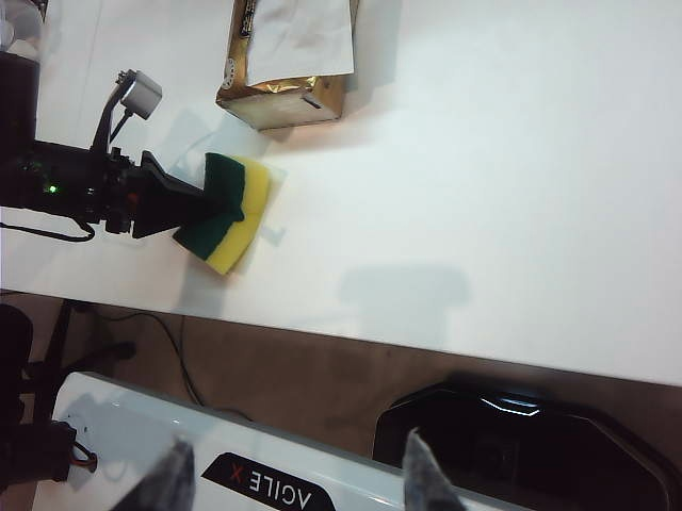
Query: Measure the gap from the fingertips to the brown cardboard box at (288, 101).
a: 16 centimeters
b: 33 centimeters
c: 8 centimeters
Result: b: 33 centimeters
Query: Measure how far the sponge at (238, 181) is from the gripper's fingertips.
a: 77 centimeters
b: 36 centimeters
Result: b: 36 centimeters
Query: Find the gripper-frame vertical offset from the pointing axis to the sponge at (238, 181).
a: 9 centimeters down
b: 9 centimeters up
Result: a: 9 centimeters down
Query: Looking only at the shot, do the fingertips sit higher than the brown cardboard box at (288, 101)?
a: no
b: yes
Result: a: no
